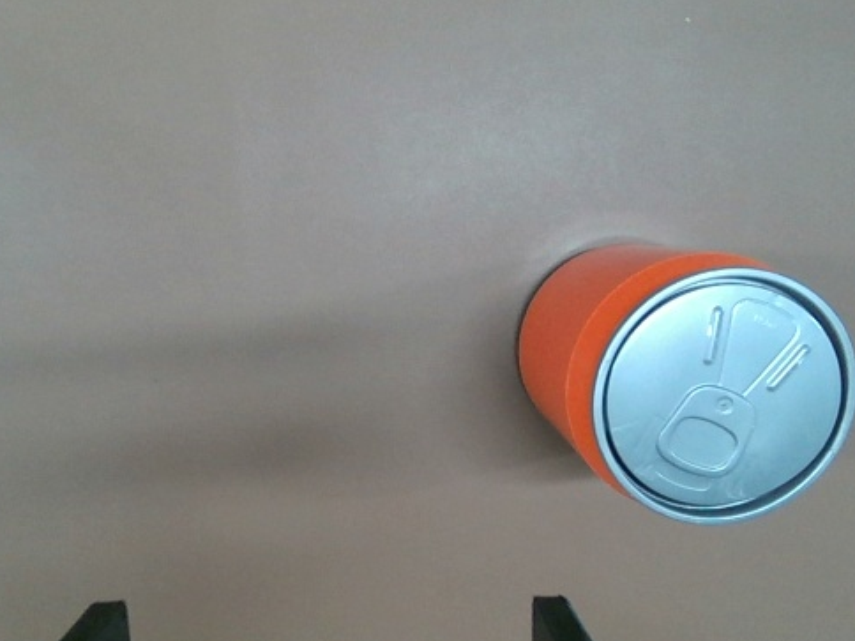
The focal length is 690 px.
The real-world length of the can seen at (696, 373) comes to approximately two hundred forty-nine millimetres.
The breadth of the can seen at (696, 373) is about one hundred sixty-four millimetres.
